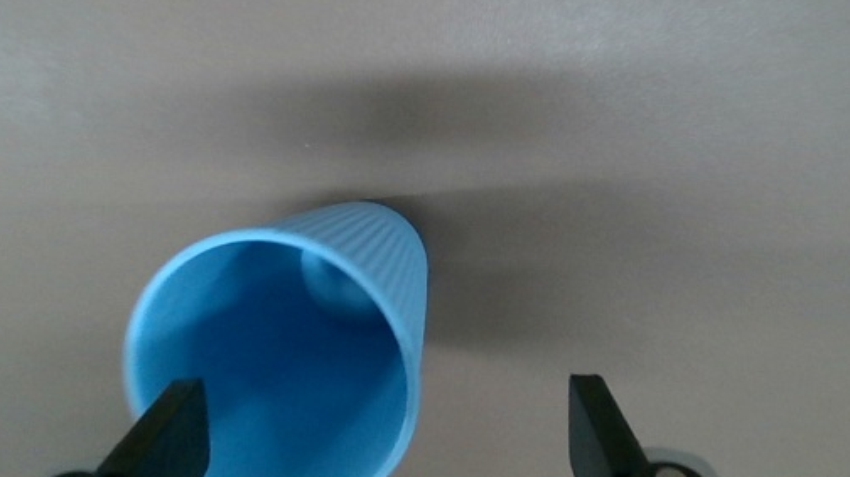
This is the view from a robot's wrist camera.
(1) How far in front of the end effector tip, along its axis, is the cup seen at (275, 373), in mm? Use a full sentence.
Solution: In the pointing direction, the distance still to close between the jaws and the cup seen at (275, 373) is 66 mm.
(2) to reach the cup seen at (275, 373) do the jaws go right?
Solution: no
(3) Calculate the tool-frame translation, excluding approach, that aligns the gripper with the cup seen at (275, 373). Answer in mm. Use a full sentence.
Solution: The sideways and vertical offset from the gripper's axis to the cup seen at (275, 373) is 44 mm left and 26 mm down.
